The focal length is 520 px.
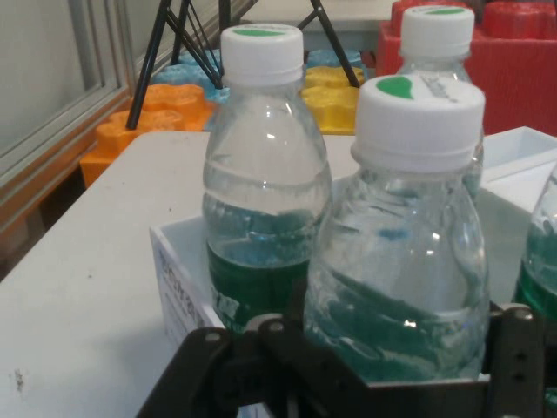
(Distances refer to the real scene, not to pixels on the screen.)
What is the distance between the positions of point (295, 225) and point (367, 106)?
9.4 centimetres

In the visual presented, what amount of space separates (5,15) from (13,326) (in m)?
0.568

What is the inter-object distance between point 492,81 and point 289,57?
0.724m

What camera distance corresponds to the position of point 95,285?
373 millimetres

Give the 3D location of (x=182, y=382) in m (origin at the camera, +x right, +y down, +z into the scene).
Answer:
(-0.021, 0.039, 0.117)

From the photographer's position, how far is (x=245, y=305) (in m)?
0.237

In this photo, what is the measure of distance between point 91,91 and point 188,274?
77.8 centimetres

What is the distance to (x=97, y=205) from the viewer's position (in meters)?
0.473

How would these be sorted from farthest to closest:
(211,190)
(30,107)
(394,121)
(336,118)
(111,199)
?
(336,118) > (30,107) > (111,199) > (211,190) > (394,121)

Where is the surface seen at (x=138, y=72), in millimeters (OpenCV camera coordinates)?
(-279, -268, 1052)

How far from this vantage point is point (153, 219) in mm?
451

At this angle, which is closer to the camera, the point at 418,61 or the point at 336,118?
the point at 418,61

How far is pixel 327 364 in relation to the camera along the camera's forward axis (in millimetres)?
115

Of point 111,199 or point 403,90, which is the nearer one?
point 403,90

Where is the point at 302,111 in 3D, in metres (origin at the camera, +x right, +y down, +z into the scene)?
(0.009, -0.039, 0.214)

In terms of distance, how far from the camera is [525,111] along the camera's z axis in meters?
0.843

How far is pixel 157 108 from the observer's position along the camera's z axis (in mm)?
904

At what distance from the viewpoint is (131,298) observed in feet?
1.183

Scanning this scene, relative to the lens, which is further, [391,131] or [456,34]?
[456,34]

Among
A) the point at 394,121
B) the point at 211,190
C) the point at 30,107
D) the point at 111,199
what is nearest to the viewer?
the point at 394,121

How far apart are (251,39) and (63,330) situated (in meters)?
0.235

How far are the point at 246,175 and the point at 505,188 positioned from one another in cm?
19.7

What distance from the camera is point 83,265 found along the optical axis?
1.293 ft
